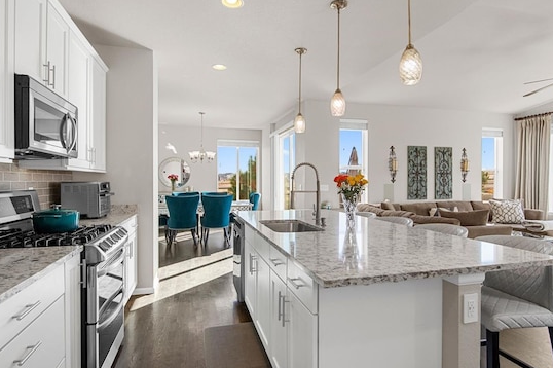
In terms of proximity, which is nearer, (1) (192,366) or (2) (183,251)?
(1) (192,366)

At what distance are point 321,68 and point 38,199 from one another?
3.33 metres

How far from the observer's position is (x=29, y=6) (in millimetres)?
1939

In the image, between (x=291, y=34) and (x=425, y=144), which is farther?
(x=425, y=144)

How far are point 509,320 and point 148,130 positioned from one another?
3506mm

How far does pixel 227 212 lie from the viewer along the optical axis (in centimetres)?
608

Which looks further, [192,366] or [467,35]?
[467,35]

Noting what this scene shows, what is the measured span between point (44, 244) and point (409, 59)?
7.72 ft

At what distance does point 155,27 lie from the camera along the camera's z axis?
3.16 m

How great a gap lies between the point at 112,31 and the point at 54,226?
205 centimetres

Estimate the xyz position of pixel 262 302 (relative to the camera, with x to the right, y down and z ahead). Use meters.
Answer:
(-0.10, 0.84, 2.39)

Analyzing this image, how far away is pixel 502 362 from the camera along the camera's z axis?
233 centimetres

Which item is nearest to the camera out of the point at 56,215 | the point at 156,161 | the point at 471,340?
the point at 471,340

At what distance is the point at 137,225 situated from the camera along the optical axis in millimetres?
3654

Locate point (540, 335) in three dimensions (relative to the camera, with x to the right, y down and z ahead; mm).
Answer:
(2162, 1242, 2698)

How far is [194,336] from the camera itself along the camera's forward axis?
2.74 meters

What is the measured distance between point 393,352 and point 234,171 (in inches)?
318

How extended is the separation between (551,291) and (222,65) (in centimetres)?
384

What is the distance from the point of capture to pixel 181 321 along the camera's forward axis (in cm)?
304

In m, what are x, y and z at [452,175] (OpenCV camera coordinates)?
(3.69, -0.18, 6.93)

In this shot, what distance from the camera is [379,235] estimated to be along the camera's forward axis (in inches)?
87.2

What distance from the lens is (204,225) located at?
20.0 ft

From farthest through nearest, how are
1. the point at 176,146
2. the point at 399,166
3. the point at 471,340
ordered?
1. the point at 176,146
2. the point at 399,166
3. the point at 471,340
